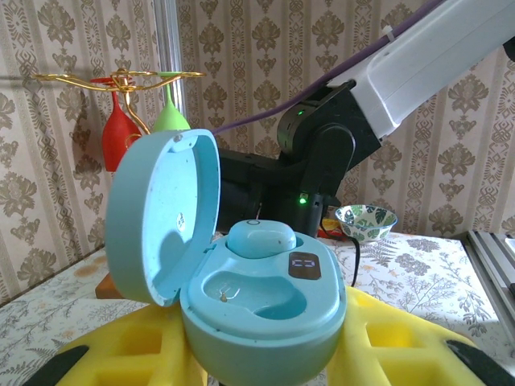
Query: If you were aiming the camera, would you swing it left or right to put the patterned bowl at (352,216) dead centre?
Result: right
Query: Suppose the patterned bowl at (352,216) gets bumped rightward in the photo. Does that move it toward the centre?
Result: no
